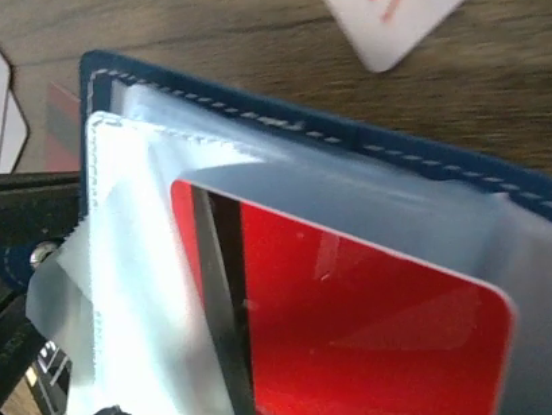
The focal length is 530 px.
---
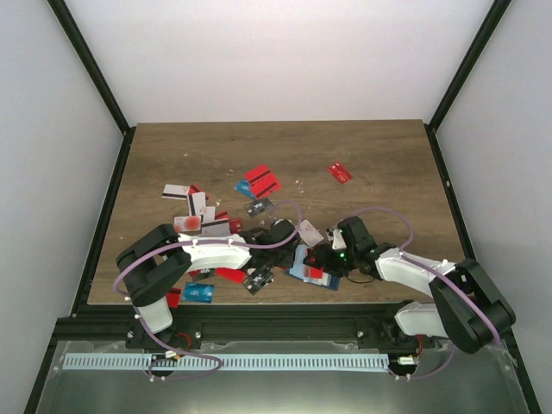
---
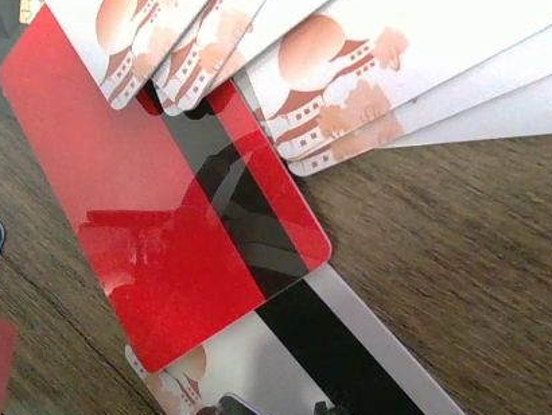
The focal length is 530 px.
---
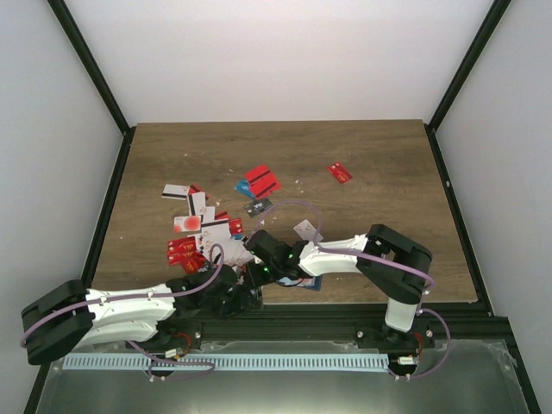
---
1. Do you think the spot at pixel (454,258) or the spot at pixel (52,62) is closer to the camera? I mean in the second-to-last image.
Pretty sure it's the spot at pixel (454,258).
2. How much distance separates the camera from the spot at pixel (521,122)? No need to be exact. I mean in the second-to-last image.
About 0.08 metres from the camera.
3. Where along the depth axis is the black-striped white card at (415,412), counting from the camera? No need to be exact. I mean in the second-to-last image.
Around 0.09 metres.
